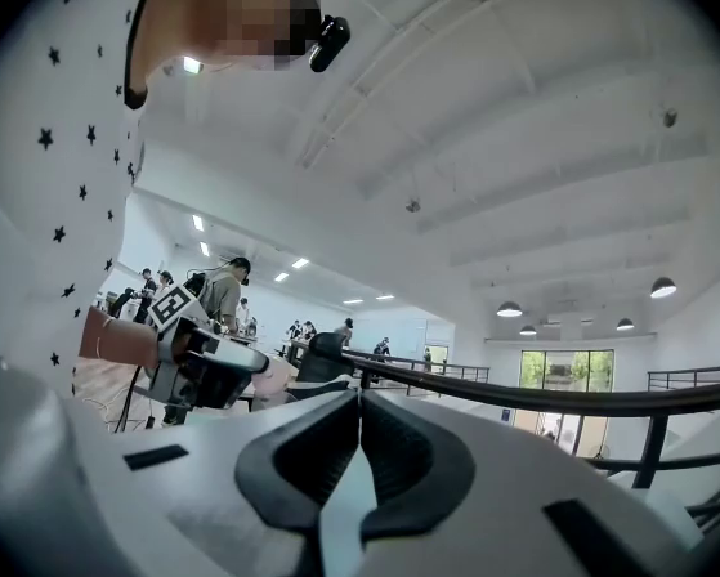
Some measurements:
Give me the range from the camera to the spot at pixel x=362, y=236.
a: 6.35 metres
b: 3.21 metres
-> b
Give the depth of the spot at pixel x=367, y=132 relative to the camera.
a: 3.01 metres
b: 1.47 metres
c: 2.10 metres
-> c
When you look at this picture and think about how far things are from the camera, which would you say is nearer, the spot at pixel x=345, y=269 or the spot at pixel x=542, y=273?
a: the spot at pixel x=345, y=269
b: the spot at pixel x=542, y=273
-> a
